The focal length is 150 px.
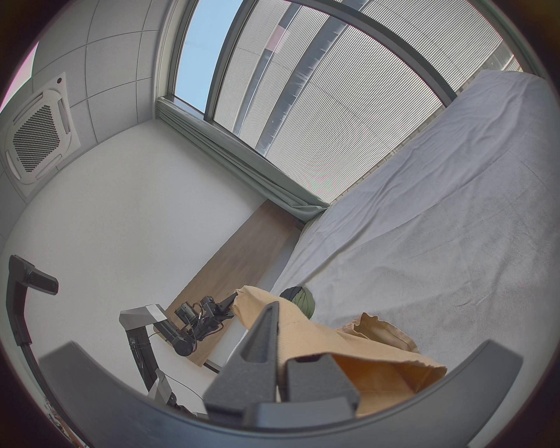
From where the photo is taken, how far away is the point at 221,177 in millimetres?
1464

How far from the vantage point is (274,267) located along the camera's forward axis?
4.036ft

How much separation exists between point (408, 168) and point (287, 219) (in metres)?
1.123

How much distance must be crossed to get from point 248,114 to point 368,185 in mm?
1208

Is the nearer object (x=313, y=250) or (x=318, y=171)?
(x=313, y=250)

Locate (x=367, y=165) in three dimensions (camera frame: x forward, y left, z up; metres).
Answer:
(1.022, -0.681, 0.455)

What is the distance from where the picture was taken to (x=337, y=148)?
41.69 inches

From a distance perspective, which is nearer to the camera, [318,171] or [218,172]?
[318,171]

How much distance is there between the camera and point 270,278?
117.4cm

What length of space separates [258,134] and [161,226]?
116.7 cm

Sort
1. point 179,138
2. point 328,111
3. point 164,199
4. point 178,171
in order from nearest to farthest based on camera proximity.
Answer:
point 328,111, point 164,199, point 178,171, point 179,138

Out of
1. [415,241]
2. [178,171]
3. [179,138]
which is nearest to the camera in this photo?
[415,241]

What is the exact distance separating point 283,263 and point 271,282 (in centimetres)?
19.4

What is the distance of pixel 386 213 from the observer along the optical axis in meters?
0.530

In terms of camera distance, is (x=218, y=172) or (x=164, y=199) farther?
(x=218, y=172)

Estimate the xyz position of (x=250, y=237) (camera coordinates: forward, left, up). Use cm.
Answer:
(126.9, 24.0, -11.3)

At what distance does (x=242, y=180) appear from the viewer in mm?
1544

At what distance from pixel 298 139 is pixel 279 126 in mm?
210

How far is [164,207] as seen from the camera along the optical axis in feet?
3.559

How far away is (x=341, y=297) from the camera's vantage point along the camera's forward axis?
43.5 centimetres

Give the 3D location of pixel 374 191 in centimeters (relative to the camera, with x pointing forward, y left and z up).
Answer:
(73.3, -52.2, 18.1)

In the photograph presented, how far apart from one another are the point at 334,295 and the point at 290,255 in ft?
2.857

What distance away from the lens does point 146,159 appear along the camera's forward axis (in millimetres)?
1184
